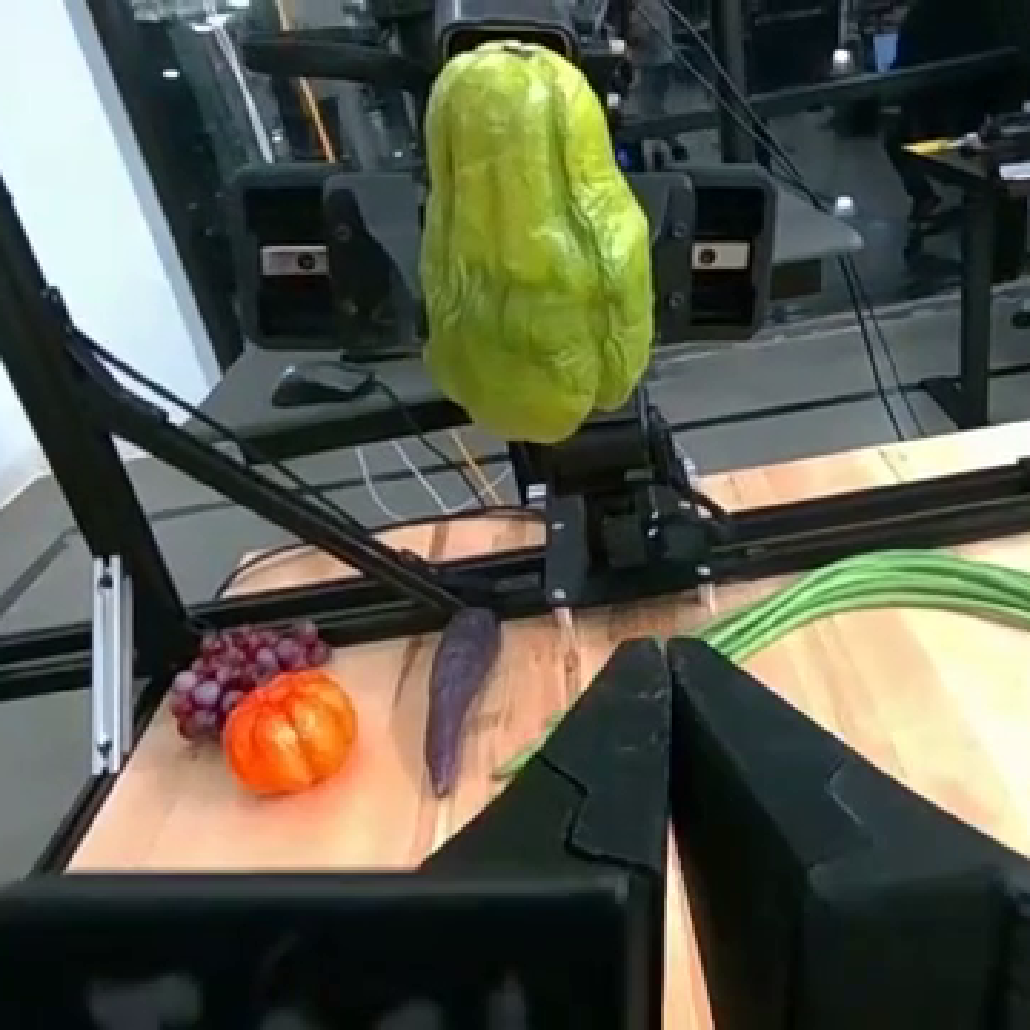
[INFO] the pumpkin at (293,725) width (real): 7.8 centimetres.
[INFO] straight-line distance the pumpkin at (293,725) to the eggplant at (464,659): 12.7 centimetres.
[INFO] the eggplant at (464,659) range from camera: 64.3 centimetres.
